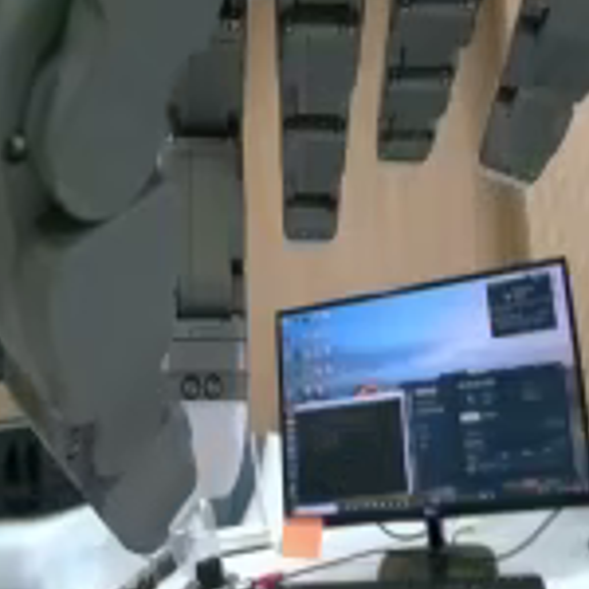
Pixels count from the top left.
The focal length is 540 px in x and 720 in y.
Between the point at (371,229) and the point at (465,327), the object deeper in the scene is the point at (371,229).
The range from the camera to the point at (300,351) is 104.8 cm.
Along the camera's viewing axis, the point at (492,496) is 89.7 cm out.
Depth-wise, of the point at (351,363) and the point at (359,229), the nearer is the point at (351,363).
